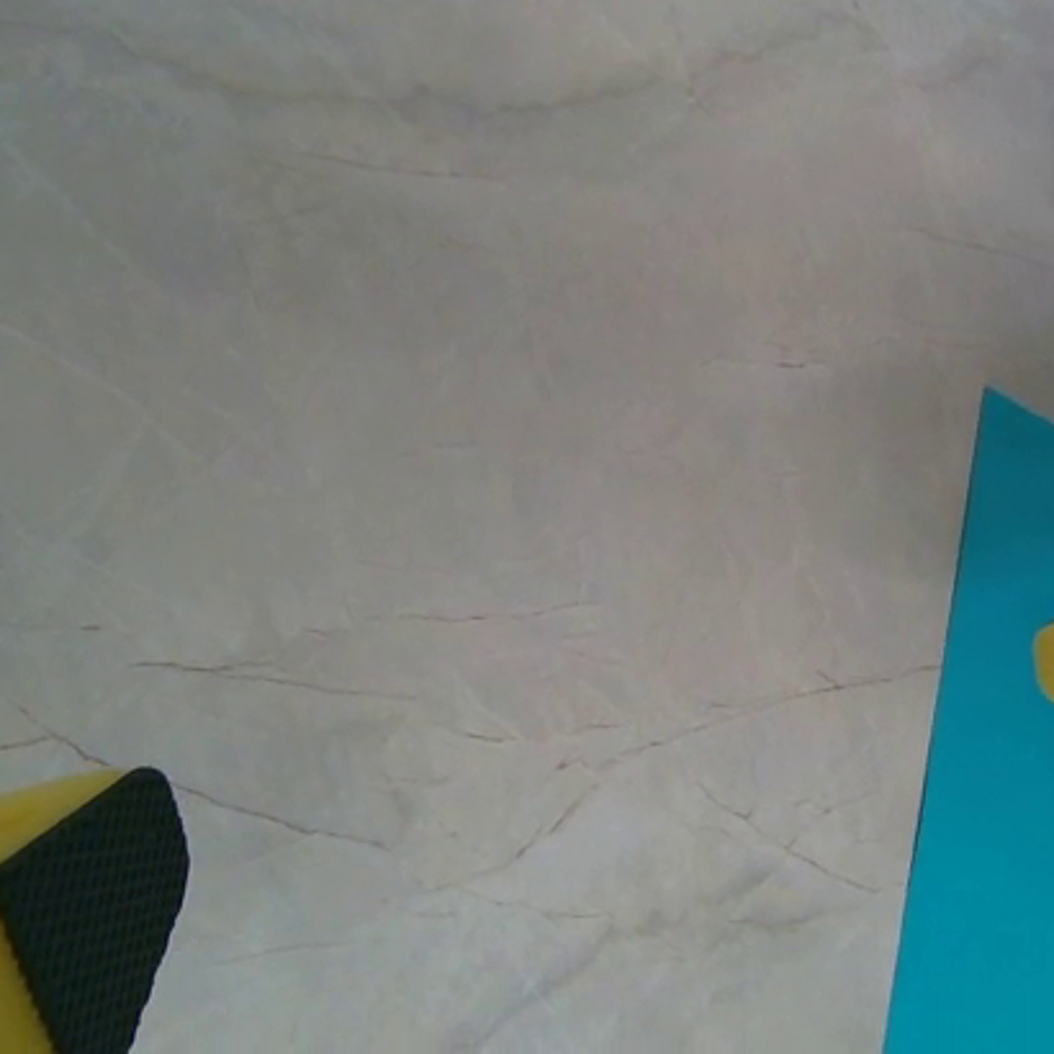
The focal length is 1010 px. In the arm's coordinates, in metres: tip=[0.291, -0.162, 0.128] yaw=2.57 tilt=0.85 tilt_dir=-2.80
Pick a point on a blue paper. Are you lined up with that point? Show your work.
Blue paper: pixel (1039, 944)
Going straight down, the gripper lands at: (319, 732)
Gap right in the picture ~ 0.199 m
Gap up in the picture ~ -0.069 m
Picture right, in the arm's axes = (cos(yaw), sin(yaw)) = (cos(2.57), sin(2.57)) = (-0.841, 0.541)
Picture up, in the arm's axes = (-sin(yaw), cos(yaw)) = (-0.541, -0.841)
Move = gap right * picture right + gap up * picture up = 0.199 * (-0.841, 0.541) + (-0.069) * (-0.541, -0.841) = (-0.130, 0.166) m
New position = tip + move = (0.291, -0.162) + (-0.130, 0.166) = (0.161, 0.004) m
Distance to move = sqrt((-0.130)**2 + 0.166**2) = 0.211 m
Lined up (within 0.02 m)? 0.211 >= 0.02, so no
